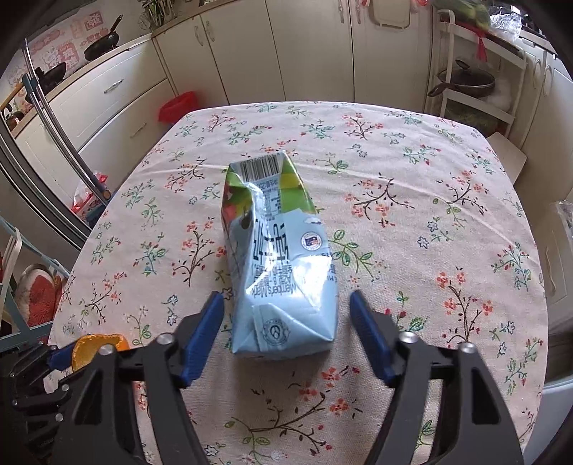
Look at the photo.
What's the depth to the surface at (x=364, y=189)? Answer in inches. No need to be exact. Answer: The depth is 7 inches.
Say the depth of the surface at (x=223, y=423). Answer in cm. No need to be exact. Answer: Maybe 9 centimeters.
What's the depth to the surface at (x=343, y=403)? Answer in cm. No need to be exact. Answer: 9 centimeters.
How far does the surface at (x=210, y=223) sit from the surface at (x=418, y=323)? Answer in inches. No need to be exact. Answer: I'd say 7 inches.
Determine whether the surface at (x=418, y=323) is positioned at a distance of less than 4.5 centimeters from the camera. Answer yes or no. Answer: no
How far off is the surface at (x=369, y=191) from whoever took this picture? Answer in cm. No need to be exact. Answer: I'd estimate 17 centimeters.
